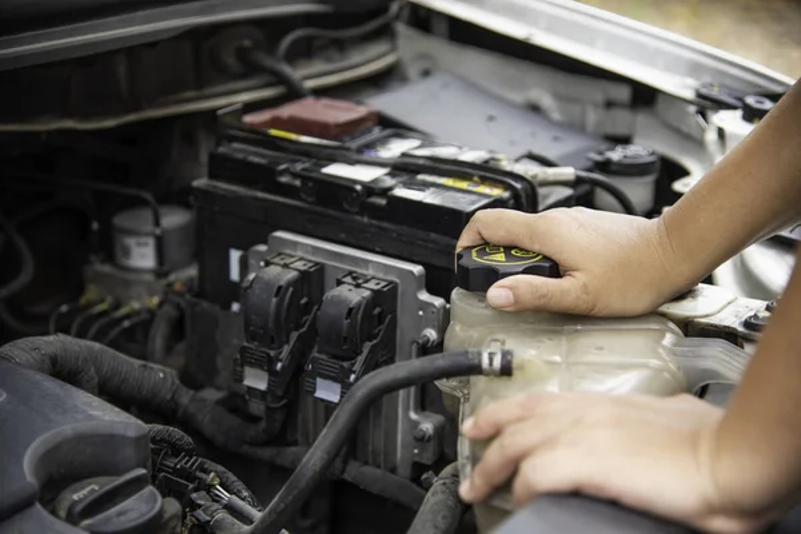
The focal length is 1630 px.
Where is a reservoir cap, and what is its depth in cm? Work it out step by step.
Location: (499, 266)
Edge pixels: (457, 269), (556, 262)
Span in pixels = sqrt((556 - 457)^2 + (269 - 262)^2) = 99 px
True span: about 6.3 cm
Distance from the camera = focal length * true span / span in pixels = 1630 * 6.3 / 99 = 103.7 cm
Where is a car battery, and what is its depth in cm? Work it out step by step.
Location: (341, 206)
Edge pixels: (199, 214), (536, 190)
Span in pixels = sqrt((536 - 199)^2 + (214 - 190)^2) = 338 px
True span: about 24.7 cm
Distance from the camera = focal length * true span / span in pixels = 1630 * 24.7 / 338 = 119.1 cm
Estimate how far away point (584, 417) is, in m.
0.871
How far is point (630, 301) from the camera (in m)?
1.021
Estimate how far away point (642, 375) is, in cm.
95.3
